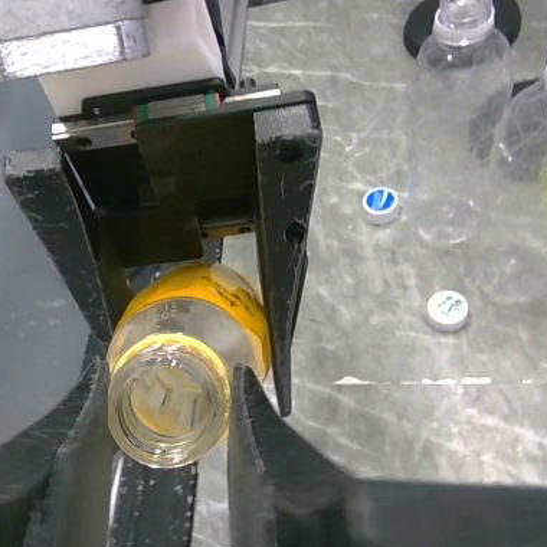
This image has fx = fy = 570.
1. To slide the white cap at (379,203) to the nearest side edge of the photo, which way should it move, left or right?
right
2. Treating the picture as a map oriented with south at the top, which is further south: the white cap at (379,203) or the bottle at (193,326)?
the white cap
3. If the lens is focused on the white cap at (379,203), should I tell the photographer to turn the focus nearer or farther to sharpen the bottle at (193,326)?
nearer
4. Imagine showing someone this image flipped left-to-right; which object would they see farther left, the bottle at (193,326) or the white cap at (379,203)?
the white cap
